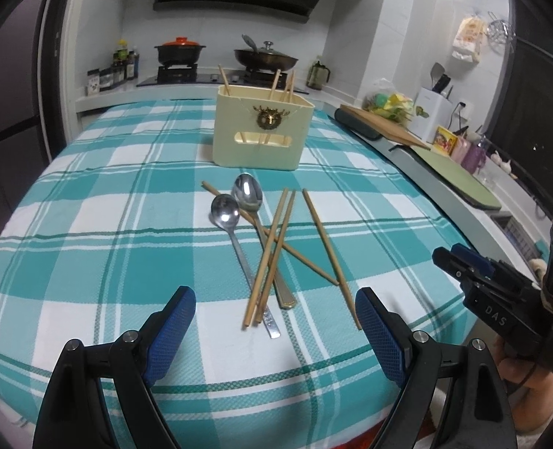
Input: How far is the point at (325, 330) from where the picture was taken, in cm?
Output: About 18.7 cm from the camera.
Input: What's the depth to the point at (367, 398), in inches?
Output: 5.5 in.
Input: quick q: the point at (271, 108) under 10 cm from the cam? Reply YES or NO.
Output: NO
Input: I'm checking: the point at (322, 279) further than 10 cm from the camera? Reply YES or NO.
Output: YES
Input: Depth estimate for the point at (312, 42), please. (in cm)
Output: That's 108.7 cm.
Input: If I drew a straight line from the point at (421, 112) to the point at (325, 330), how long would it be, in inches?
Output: Around 42.3 in.
